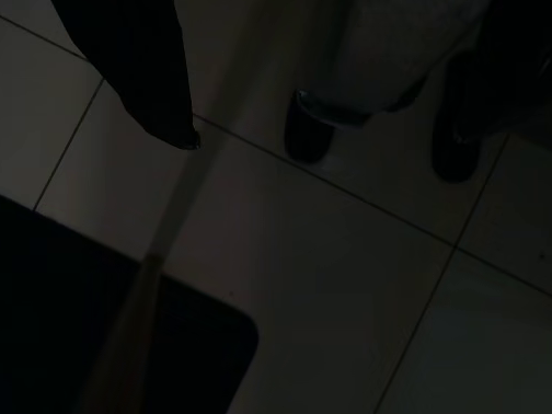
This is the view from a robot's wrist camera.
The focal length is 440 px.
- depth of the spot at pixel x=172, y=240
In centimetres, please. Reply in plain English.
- In this image, the depth of the spot at pixel x=172, y=240 is roughly 66.2 cm.
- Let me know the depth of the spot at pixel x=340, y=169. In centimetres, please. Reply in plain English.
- From the viewpoint of this photo, the spot at pixel x=340, y=169 is 65.3 cm away.
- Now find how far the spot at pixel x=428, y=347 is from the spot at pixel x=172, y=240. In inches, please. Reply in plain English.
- The estimated distance from the spot at pixel x=428, y=347 to the spot at pixel x=172, y=240 is 16.6 in.
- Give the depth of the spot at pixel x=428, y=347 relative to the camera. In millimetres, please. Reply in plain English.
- The distance from the camera to the spot at pixel x=428, y=347 is 664 mm.
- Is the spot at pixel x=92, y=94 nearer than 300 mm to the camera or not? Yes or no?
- No
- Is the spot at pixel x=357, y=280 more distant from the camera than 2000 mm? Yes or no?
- No
